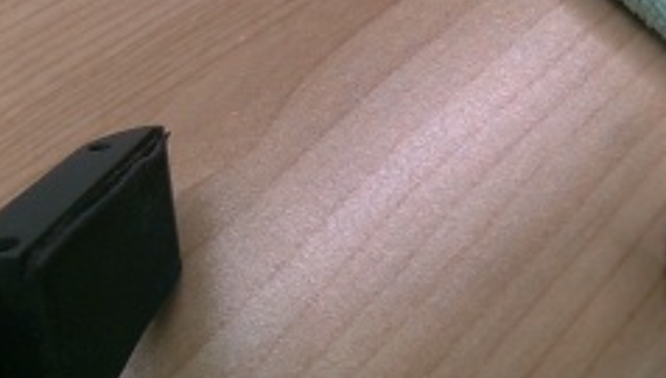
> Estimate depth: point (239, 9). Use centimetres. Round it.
12
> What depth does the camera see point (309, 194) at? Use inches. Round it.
4
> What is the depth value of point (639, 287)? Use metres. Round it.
0.10
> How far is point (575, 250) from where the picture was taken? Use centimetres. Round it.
10
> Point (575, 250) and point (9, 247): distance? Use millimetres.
83
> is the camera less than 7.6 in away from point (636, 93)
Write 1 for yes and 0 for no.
1
